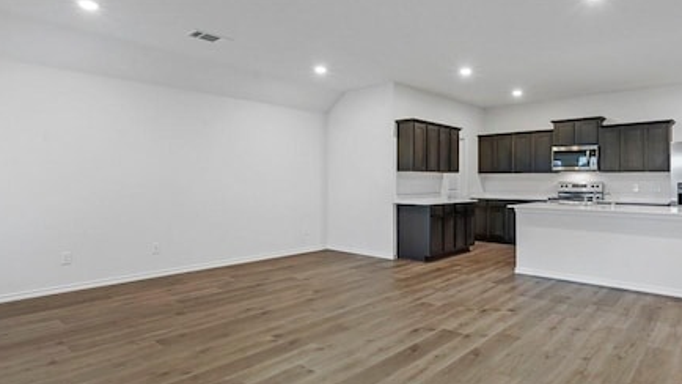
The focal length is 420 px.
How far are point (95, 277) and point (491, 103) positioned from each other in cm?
709

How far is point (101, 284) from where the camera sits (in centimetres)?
558

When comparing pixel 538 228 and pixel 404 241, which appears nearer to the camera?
pixel 538 228

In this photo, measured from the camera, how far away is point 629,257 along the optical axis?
447cm

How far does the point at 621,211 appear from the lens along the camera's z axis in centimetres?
439

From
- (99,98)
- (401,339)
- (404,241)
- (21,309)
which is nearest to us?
(401,339)

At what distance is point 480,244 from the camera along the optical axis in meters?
7.98

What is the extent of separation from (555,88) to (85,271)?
7228mm

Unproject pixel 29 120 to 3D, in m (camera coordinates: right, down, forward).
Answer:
(-3.34, -0.80, 5.09)

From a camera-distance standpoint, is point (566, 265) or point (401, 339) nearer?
point (401, 339)

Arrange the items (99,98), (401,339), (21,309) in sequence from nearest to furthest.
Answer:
(401,339) < (21,309) < (99,98)

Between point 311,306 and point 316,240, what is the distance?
335 centimetres

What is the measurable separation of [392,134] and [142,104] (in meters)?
3.48

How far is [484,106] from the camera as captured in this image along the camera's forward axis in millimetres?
8532

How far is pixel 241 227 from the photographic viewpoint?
680cm

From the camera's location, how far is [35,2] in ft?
13.0

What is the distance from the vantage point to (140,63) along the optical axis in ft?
18.0

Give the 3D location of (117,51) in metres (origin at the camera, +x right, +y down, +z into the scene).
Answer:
(-2.52, -1.63, 5.18)

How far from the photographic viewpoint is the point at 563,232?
5.02 meters

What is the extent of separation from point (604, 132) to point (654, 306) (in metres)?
3.74

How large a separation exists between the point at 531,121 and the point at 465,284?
177 inches

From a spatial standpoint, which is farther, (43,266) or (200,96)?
(200,96)

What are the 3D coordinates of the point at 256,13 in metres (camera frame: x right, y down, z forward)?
(-0.75, -1.67, 4.00)
